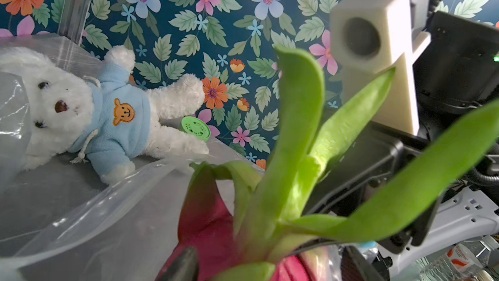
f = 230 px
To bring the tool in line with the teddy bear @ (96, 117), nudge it left.
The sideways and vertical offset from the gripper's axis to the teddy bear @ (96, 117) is 26.0 cm to the left and 4.9 cm down.
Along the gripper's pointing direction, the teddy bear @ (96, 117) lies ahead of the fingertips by 24.2 cm.
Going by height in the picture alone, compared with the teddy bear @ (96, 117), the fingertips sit lower.
